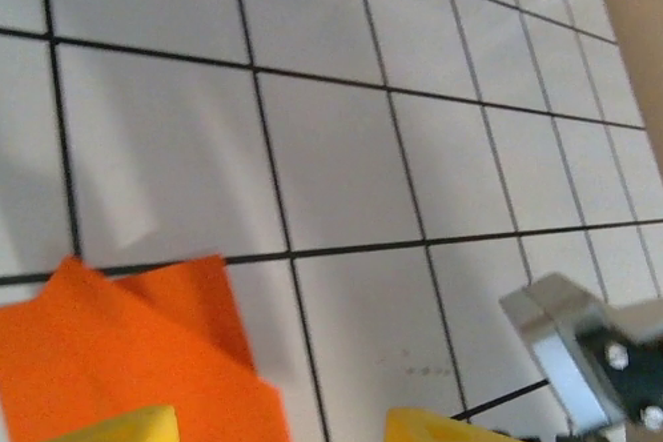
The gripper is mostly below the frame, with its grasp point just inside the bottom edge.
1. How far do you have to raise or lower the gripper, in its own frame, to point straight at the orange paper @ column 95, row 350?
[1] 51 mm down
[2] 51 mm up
1
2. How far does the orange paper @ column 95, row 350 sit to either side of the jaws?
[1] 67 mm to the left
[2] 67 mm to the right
1
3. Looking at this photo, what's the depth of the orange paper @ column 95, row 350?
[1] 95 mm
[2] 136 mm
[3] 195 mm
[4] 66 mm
3
